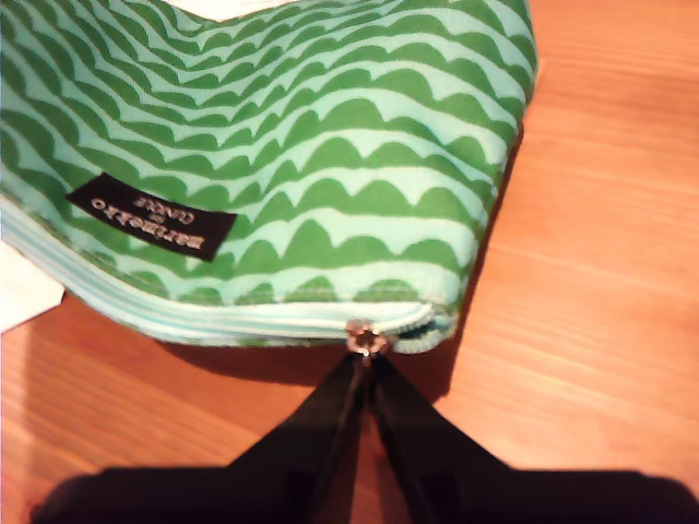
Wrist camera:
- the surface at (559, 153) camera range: 191 millimeters
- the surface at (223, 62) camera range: 205 millimeters
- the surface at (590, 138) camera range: 191 millimeters
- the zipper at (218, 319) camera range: 122 millimeters
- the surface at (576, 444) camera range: 143 millimeters
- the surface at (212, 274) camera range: 132 millimeters
